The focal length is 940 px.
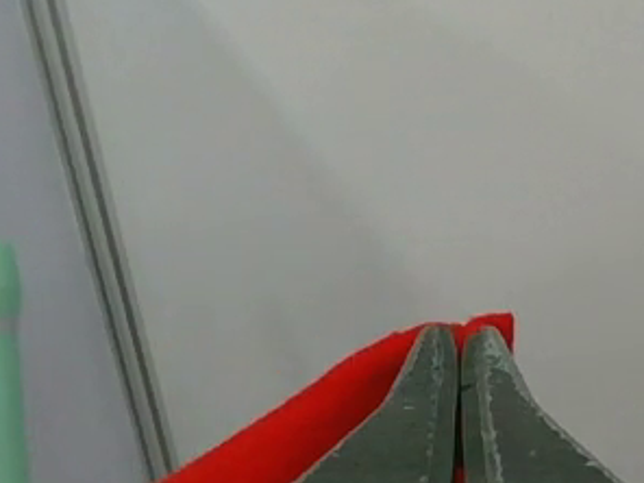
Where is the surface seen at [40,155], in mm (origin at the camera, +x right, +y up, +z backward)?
(-284, 89, -1028)

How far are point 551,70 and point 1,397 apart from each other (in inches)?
18.50

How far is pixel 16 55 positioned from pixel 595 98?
0.60 m

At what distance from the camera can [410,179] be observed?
31.84 inches

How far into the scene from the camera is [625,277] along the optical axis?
706mm

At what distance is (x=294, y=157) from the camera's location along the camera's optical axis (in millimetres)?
884

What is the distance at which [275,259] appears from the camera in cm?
94.3

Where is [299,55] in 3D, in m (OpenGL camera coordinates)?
(-0.016, 0.163, -0.841)

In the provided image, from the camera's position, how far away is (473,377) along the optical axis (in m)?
0.12

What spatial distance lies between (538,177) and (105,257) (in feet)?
1.77

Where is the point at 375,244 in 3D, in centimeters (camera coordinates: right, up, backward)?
(5.1, -0.3, -85.5)

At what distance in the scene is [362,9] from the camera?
2.567ft

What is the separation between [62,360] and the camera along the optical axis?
3.488ft

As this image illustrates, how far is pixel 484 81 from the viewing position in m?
0.73

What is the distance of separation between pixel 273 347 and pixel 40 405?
25.8cm

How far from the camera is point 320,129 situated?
854mm
